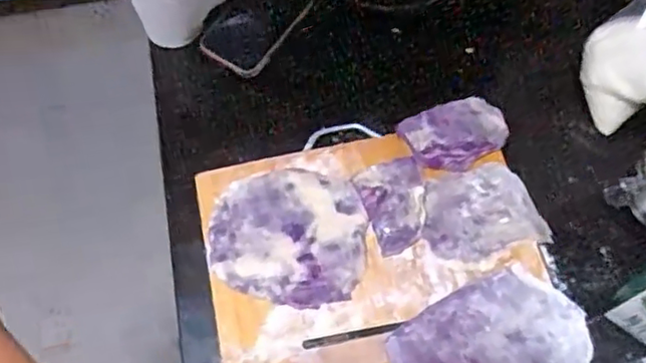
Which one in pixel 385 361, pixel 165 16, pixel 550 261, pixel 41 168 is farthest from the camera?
pixel 41 168

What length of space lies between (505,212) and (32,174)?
0.631 metres

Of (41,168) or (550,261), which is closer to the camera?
(550,261)

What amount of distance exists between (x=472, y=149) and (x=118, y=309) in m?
0.585

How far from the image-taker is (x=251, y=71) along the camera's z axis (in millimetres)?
683

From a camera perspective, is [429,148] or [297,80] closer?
[429,148]

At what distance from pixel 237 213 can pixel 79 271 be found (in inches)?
16.92

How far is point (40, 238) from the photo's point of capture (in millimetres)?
886

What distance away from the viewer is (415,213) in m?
0.567

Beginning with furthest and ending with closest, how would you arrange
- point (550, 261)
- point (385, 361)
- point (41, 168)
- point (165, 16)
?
point (41, 168) > point (165, 16) > point (550, 261) > point (385, 361)

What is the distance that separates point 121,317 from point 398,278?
52.0 cm

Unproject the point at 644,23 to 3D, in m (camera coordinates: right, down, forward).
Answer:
(0.309, -0.152, 0.600)

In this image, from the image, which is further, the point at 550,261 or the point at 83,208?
the point at 83,208

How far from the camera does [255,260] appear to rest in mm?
562

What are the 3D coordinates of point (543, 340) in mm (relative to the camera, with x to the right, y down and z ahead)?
(187, 135, 532)

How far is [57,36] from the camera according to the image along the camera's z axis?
0.746 metres

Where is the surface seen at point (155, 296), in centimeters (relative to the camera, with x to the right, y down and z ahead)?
(-24.7, 17.0, 92.5)

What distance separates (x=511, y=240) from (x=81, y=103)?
1.861 ft

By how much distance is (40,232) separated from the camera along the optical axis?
88.3 centimetres

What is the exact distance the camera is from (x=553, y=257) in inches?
23.18

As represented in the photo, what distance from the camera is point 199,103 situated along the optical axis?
682 mm

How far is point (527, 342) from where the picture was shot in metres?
0.530

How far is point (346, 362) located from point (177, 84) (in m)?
0.352
